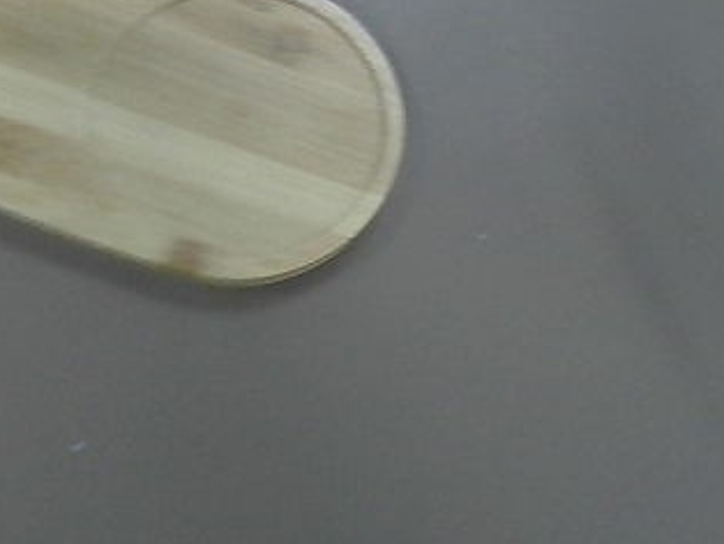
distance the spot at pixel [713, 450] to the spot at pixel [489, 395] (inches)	4
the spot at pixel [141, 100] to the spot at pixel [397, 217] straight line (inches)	4
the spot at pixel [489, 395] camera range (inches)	17
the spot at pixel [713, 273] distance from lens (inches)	18
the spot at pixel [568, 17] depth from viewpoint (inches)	19
